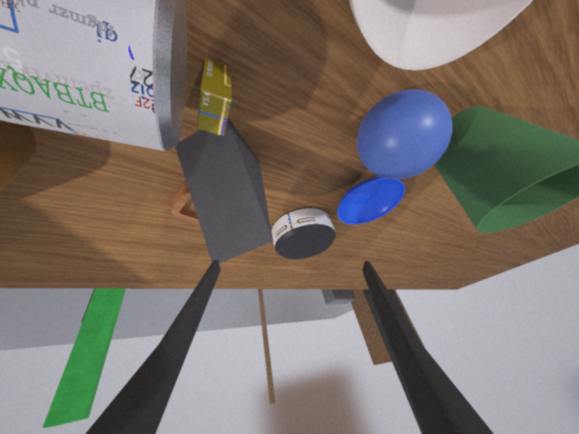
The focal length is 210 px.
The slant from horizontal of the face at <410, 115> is 63°.
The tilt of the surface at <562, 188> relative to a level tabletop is 82°.
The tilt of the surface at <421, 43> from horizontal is 66°.
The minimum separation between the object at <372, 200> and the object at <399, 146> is 25 mm.
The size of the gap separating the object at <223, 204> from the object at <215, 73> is 11 mm.
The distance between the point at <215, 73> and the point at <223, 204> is 82 mm.
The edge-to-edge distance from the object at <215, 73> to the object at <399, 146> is 100 mm.
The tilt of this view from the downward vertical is 53°.
